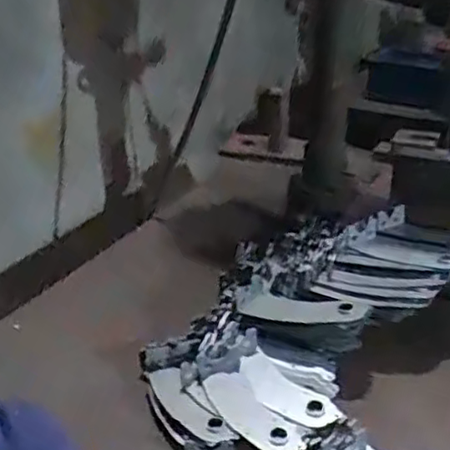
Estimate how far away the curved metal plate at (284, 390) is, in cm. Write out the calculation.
Opposite edges: (241, 359), (333, 422)
Actual size: about 14.9 cm
Apparent size = sqrt((333 - 241)^2 + (422 - 359)^2) = 112 px
Focal length: about 660 px
Depth = focal length * actual size / apparent size = 660 * 14.9 / 112 = 87.8 cm
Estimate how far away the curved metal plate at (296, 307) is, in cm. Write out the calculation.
Opposite edges: (238, 304), (367, 316)
Actual size: about 18.8 cm
Apparent size = sqrt((367 - 238)^2 + (316 - 304)^2) = 130 px
Depth = focal length * actual size / apparent size = 660 * 18.8 / 130 = 95.4 cm
